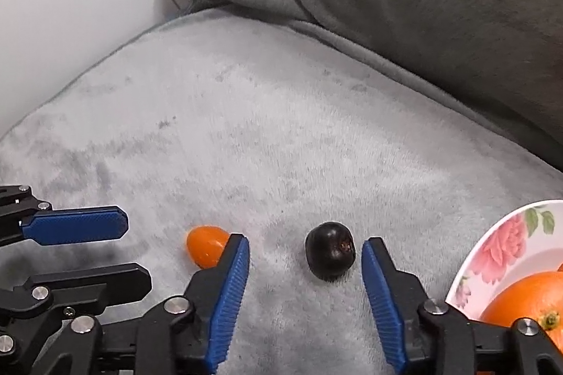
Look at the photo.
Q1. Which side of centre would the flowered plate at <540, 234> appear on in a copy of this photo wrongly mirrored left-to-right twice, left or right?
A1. right

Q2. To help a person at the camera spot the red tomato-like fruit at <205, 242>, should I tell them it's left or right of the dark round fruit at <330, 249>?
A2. left

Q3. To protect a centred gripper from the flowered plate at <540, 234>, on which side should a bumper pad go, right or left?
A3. right

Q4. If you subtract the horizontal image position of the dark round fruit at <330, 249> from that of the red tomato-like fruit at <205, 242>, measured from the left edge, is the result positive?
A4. no

